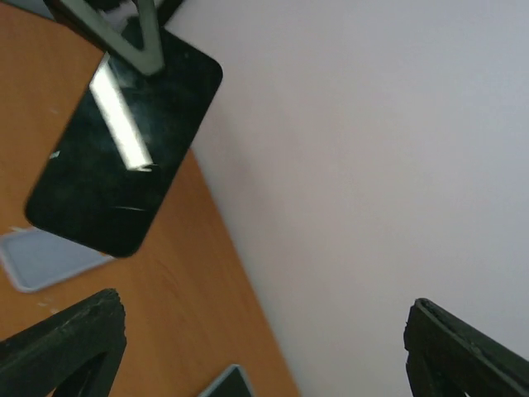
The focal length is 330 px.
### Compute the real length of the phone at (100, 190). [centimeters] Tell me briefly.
End to end, the phone at (100, 190) spans about 14.5 centimetres.

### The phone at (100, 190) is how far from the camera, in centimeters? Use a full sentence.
The photo places the phone at (100, 190) at a depth of 20.1 centimetres.

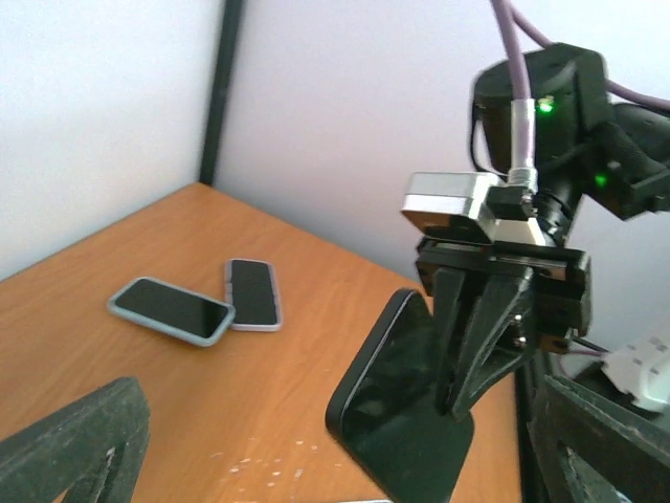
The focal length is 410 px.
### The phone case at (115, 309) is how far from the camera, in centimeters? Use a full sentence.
The photo places the phone case at (115, 309) at a depth of 52.8 centimetres.

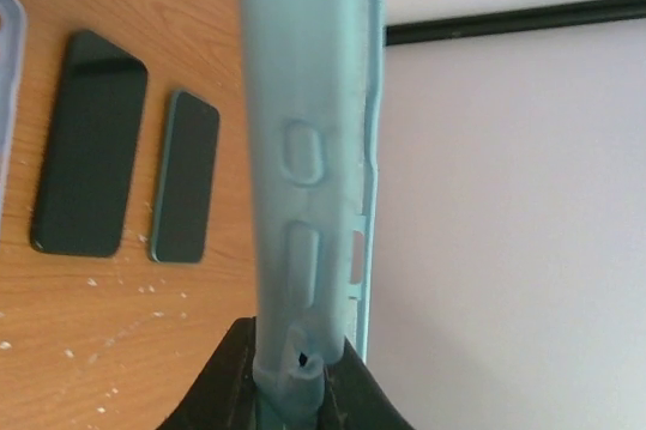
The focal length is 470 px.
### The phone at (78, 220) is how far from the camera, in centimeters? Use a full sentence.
The photo places the phone at (78, 220) at a depth of 30.4 centimetres.

